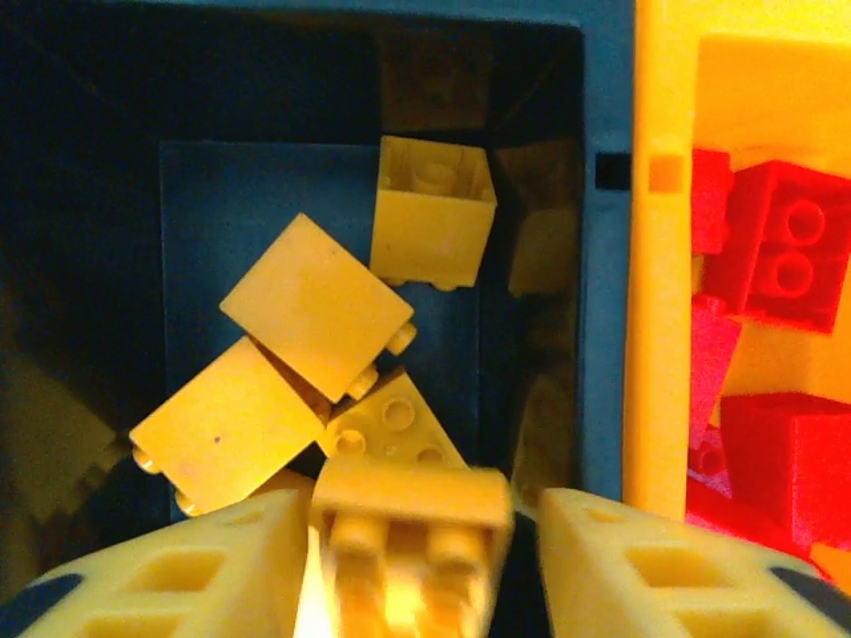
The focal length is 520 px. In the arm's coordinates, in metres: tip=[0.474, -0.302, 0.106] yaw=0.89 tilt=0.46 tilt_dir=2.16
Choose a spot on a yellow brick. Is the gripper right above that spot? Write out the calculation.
Yellow brick: at (391, 425)
Where the gripper would land: (422, 518)
Gap right in the image: about 0.000 m
Gap up in the image: about 0.005 m
Image right, in the arm's axes = (cos(yaw), sin(yaw)) = (cos(0.89), sin(0.89)) = (0.629, 0.777)
Image up, in the arm's axes = (-sin(yaw), cos(yaw)) = (-0.777, 0.629)
Move = gap right * image right + gap up * image up = 0.000 * (0.629, 0.777) + 0.005 * (-0.777, 0.629) = (-0.004, 0.003) m
New position = tip + move = (0.474, -0.302) + (-0.004, 0.003) = (0.470, -0.299) m
Length of the move = sqrt((-0.004)^2 + 0.003^2) = 0.005 m
Lined up (within 0.02 m)? 0.005 < 0.02, so yes
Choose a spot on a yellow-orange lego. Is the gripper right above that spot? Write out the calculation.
Yellow-orange lego: at (237, 422)
Where the gripper would land: (422, 518)
Gap right in the image: about -0.040 m
Gap up in the image: about 0.010 m
Image right, in the arm's axes = (cos(yaw), sin(yaw)) = (cos(0.89), sin(0.89)) = (0.629, 0.777)
Image up, in the arm's axes = (-sin(yaw), cos(yaw)) = (-0.777, 0.629)
Move = gap right * image right + gap up * image up = -0.040 * (0.629, 0.777) + 0.010 * (-0.777, 0.629) = (-0.033, -0.025) m
New position = tip + move = (0.474, -0.302) + (-0.033, -0.025) = (0.441, -0.327) m
Length of the move = sqrt((-0.033)^2 + (-0.025)^2) = 0.041 m
Lined up (within 0.02 m)? 0.041 >= 0.02, so no
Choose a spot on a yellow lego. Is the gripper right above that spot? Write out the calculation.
Yellow lego: at (435, 200)
Where the gripper would land: (422, 518)
Gap right in the image: about 0.011 m
Gap up in the image: about 0.066 m
Image right, in the arm's axes = (cos(yaw), sin(yaw)) = (cos(0.89), sin(0.89)) = (0.629, 0.777)
Image up, in the arm's axes = (-sin(yaw), cos(yaw)) = (-0.777, 0.629)
Move = gap right * image right + gap up * image up = 0.011 * (0.629, 0.777) + 0.066 * (-0.777, 0.629) = (-0.044, 0.050) m
New position = tip + move = (0.474, -0.302) + (-0.044, 0.050) = (0.430, -0.252) m
Length of the move = sqrt((-0.044)^2 + 0.050^2) = 0.067 m
Lined up (within 0.02 m)? 0.067 >= 0.02, so no
